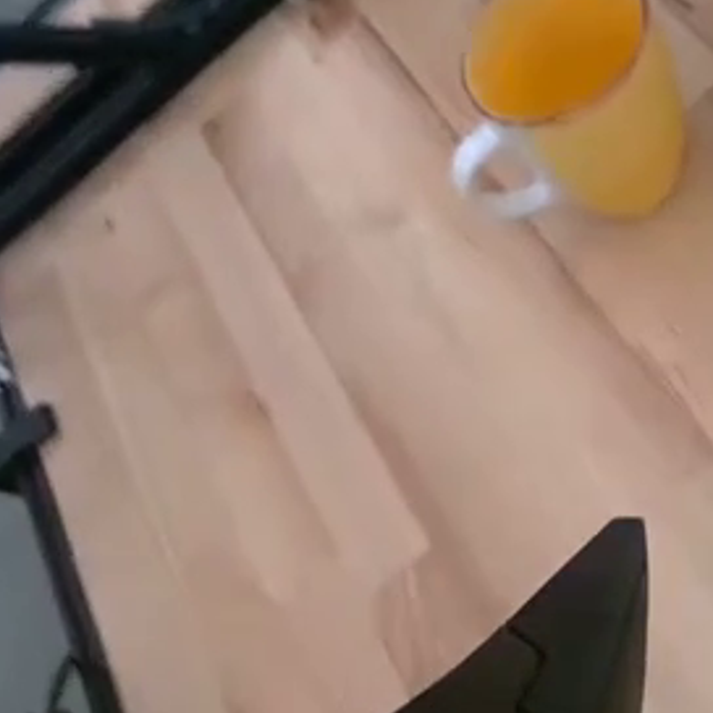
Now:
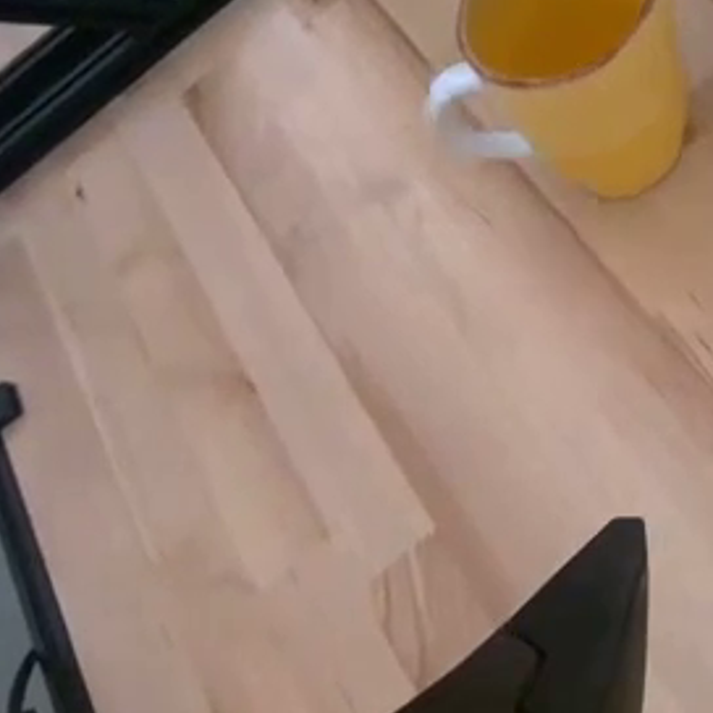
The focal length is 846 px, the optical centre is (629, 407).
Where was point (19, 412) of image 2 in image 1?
[56, 432]
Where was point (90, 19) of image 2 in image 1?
[115, 58]
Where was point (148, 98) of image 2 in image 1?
[169, 132]
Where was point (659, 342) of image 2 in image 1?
[638, 369]
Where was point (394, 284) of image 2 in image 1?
[394, 312]
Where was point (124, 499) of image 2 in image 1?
[150, 515]
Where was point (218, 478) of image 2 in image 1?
[234, 496]
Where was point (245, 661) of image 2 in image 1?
[258, 669]
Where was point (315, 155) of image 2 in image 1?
[323, 187]
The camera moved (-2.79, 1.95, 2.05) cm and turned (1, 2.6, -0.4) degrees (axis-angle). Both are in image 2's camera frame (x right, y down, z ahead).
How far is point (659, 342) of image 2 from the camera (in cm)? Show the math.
Match in image 1: (638, 369)
Lens distortion: small
Without the rotation = (638, 369) rotated by (-1, -2.6, 0.4) degrees = (600, 384)
Shift in x = 600 - 659 = -59 px
Pixels from centre = 600 - 629 = -29 px
Depth = (focal length × move right - pixels from centre × move ahead) / shift = (846 × (-2.79) - (-29) × 2.05) / (-59) = (-2360.34 - (-59.45)) / (-59) = -2300.89 / (-59) = 39.0 cm
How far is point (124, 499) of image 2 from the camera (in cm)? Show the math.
Match in image 1: (150, 515)
Lens distortion: small
Without the rotation = (150, 515) rotated by (-1, -2.6, 0.4) degrees = (96, 530)
Shift in y = 530 - 499 = 31 px
Pixels from centre = 530 - 407 = 123 px
Depth = (focal length × move down - pixels from centre × move ahead) / shift = (846 × 1.95 - 123 × 2.05) / 31 = (1649.7 - 252.15) / 31 = 1397.55 / 31 = 45.1 cm
